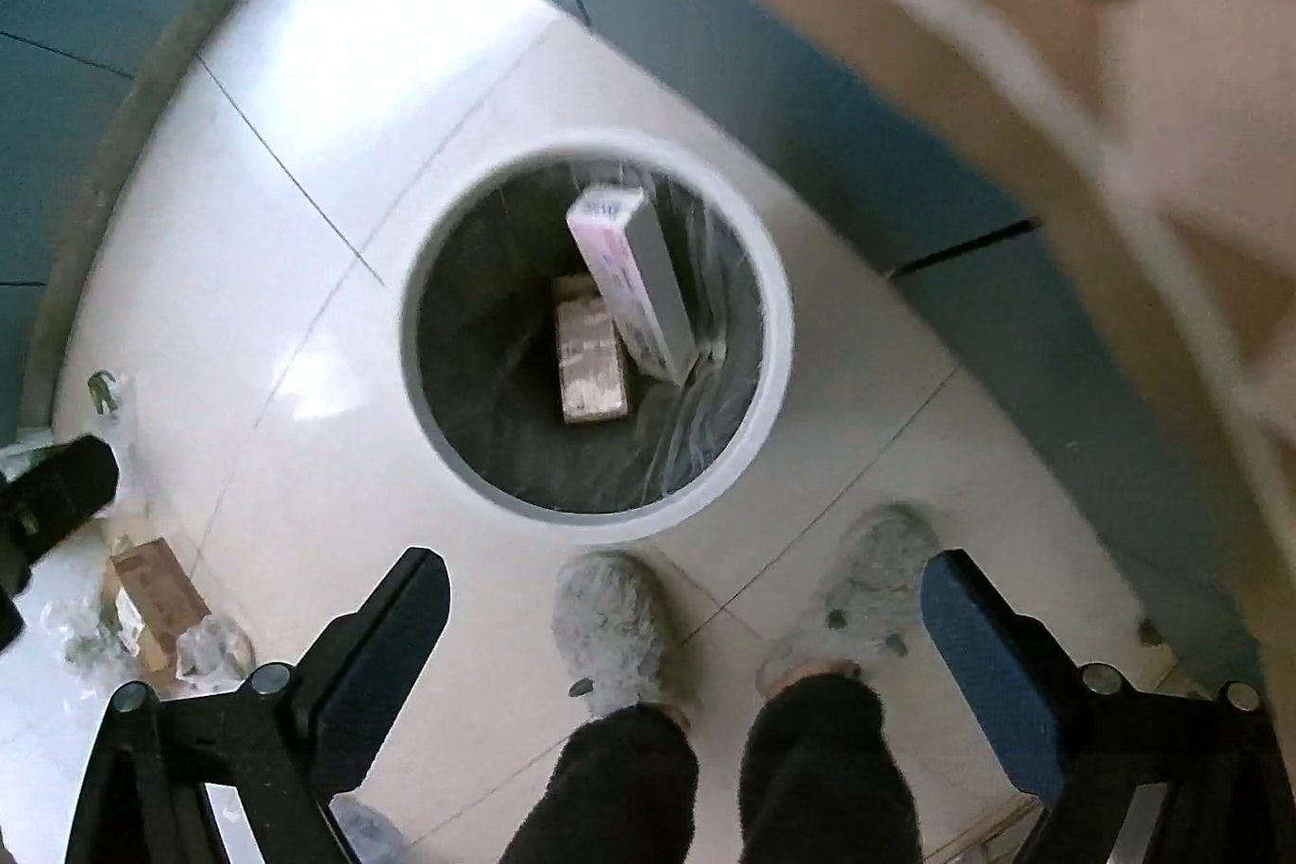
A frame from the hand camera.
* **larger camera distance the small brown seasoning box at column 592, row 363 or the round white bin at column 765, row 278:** the small brown seasoning box
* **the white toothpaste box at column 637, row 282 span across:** 56 mm
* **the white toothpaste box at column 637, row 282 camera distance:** 387 mm
